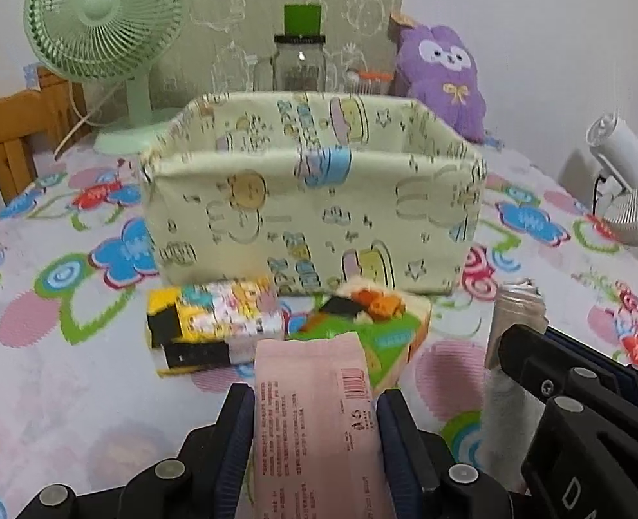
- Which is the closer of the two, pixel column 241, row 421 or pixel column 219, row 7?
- pixel column 241, row 421
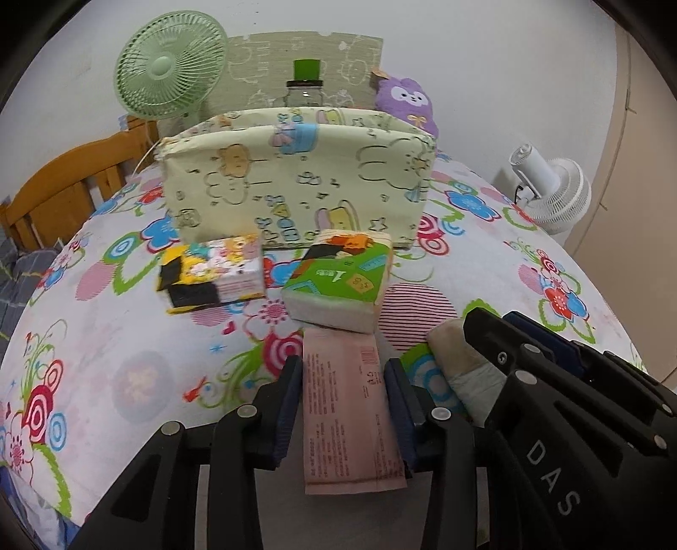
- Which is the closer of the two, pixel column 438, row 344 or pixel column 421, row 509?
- pixel column 421, row 509
